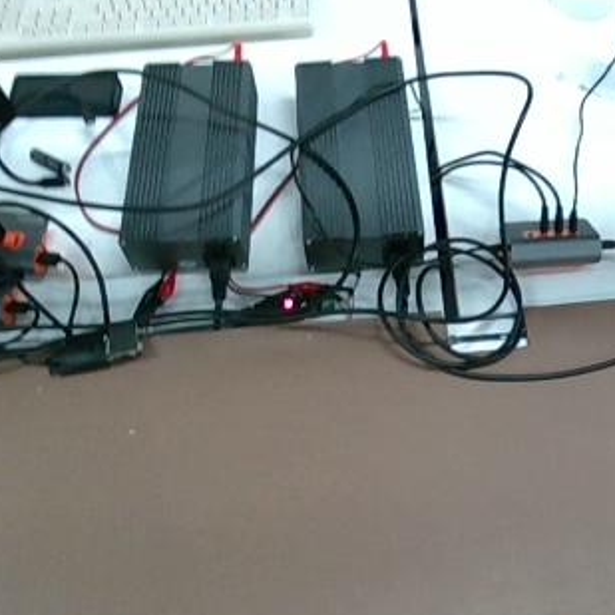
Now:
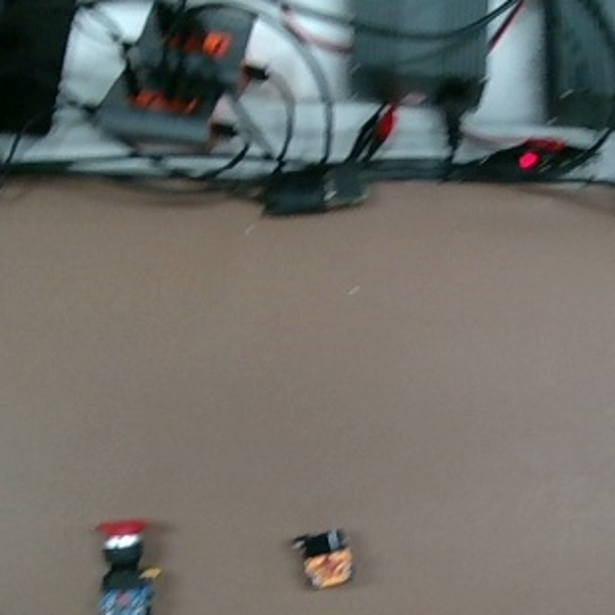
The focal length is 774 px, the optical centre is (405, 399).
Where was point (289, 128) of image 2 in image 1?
[75, 300]
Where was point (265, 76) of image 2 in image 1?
[59, 261]
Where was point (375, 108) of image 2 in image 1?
[156, 277]
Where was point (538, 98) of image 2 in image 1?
[301, 252]
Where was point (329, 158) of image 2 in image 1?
[110, 320]
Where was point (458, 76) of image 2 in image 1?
[214, 240]
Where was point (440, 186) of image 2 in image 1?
[213, 333]
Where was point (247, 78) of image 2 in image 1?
[45, 265]
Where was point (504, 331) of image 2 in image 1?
[271, 454]
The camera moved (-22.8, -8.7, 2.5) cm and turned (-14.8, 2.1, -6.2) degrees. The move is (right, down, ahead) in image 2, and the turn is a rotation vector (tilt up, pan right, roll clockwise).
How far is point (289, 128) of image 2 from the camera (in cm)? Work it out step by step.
Same point in image 1: (75, 300)
Lens distortion: small
Corrected for the turn = (75, 300) rotated by (14.8, -2.1, 6.2) degrees = (39, 40)
Parallax in x = 39 - 289 = -250 px
Pixels from centre = 39 - 405 = -366 px
Depth = (focal length × move right - pixels from centre × move ahead) / parallax = (774 × (-22.8) - (-366) × 2.5) / (-250) = (-17647.2 - (-915)) / (-250) = -16732.2 / (-250) = 66.9 cm
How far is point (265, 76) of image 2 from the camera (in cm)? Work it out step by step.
Same point in image 1: (59, 261)
Lens distortion: small
Corrected for the turn = (59, 261) rotated by (14.8, -2.1, 6.2) degrees = (20, -9)
Parallax in x = 20 - 265 = -245 px
Pixels from centre = 20 - 405 = -385 px
Depth = (focal length × move right - pixels from centre × move ahead) / parallax = (774 × (-22.8) - (-385) × 2.5) / (-245) = (-17647.2 - (-962.5)) / (-245) = -16684.7 / (-245) = 68.1 cm
